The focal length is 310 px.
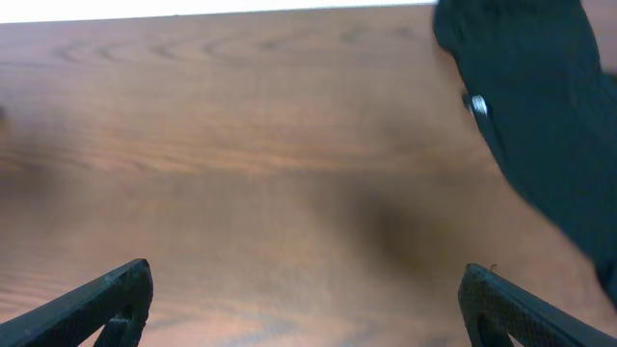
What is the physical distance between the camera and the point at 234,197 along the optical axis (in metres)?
0.397

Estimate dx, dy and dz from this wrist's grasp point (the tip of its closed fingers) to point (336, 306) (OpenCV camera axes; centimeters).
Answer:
(3.3, 10.4, 22.9)

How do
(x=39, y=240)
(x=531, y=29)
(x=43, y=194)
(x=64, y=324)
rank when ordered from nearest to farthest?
(x=64, y=324)
(x=39, y=240)
(x=43, y=194)
(x=531, y=29)

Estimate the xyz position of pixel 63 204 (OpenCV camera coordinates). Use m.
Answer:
(-0.325, 0.044, 0.415)

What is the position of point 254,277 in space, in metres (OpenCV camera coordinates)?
(-0.056, 0.116, 0.346)

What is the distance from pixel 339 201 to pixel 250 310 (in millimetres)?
158

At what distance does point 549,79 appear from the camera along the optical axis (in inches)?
16.02

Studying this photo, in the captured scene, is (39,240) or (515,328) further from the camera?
(39,240)

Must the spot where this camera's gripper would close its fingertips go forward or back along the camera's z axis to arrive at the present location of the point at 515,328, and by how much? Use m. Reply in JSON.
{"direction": "back", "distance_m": 0.023}

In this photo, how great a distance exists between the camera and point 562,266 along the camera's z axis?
12.70 inches

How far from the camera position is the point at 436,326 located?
1.005 ft

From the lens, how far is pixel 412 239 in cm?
35.1

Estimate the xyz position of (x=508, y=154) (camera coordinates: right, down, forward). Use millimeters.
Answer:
(249, -21, 381)

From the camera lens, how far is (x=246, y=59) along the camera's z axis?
52.0 cm

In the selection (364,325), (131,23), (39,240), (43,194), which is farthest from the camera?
(131,23)

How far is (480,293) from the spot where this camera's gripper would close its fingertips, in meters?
0.049

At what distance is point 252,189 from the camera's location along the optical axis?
15.77 inches

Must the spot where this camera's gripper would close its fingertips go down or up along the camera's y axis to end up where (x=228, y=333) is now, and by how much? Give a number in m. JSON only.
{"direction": "down", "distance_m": 0.131}

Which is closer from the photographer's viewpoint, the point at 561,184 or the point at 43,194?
the point at 561,184

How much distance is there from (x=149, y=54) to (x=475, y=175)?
0.555 m

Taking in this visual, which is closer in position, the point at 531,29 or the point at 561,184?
the point at 561,184

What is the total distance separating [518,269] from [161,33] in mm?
659

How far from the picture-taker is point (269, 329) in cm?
31.9

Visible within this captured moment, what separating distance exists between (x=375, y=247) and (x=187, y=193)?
24.5cm

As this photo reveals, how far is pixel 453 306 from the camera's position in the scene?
1.030 ft

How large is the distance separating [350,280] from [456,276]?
0.111 metres

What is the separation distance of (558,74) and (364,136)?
0.269 m
